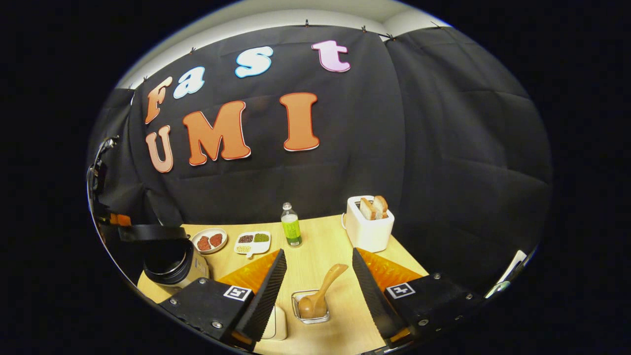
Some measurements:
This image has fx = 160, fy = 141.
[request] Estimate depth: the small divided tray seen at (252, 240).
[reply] approx. 57.1 cm
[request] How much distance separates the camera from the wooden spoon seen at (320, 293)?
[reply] approx. 23.6 cm
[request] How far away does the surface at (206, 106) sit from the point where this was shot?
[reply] approx. 54.7 cm
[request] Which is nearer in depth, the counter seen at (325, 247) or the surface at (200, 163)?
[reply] the counter seen at (325, 247)
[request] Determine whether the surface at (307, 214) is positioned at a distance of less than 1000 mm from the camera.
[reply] yep
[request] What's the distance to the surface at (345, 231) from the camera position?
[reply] approx. 60.3 cm
